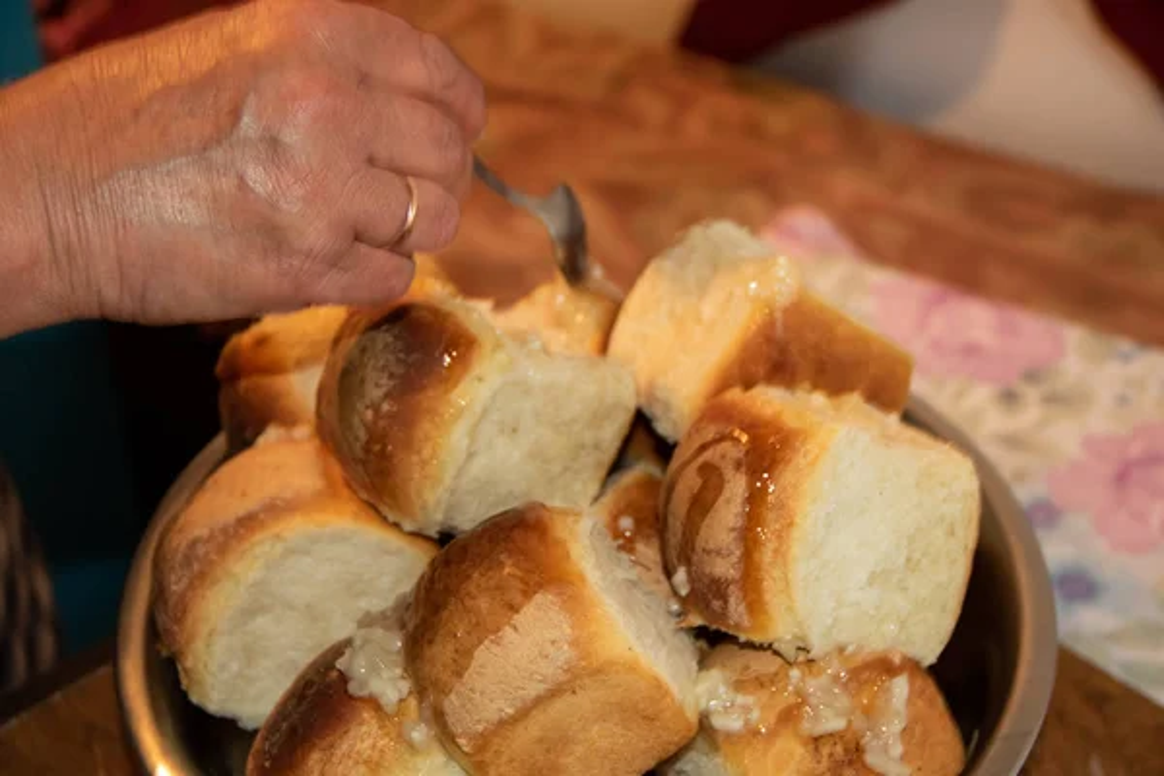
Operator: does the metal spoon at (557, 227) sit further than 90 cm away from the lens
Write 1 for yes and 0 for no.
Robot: 0
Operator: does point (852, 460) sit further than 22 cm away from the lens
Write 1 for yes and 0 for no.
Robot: 1
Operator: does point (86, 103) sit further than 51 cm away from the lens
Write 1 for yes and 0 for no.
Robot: 0
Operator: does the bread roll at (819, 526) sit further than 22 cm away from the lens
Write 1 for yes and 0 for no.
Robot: 1
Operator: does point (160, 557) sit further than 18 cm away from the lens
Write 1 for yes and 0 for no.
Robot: 1
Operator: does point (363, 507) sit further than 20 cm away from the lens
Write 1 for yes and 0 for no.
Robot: 1
